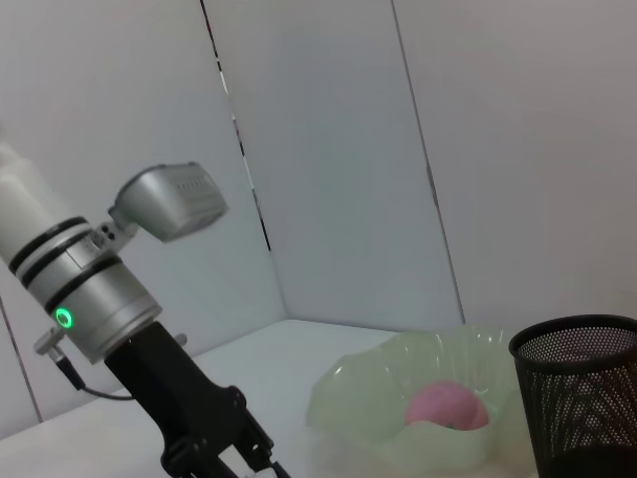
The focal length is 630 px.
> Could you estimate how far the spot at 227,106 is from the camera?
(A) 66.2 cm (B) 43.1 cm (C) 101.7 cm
(C) 101.7 cm
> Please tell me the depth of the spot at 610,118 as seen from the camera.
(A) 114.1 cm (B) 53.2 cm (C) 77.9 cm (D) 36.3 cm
(B) 53.2 cm
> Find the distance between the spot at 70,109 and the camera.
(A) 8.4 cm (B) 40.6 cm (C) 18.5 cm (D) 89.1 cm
(D) 89.1 cm
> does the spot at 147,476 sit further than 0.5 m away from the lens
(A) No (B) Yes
(B) Yes
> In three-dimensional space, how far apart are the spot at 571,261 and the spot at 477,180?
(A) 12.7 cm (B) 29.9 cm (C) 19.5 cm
(A) 12.7 cm
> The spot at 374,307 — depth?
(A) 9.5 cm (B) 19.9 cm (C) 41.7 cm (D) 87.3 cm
(D) 87.3 cm
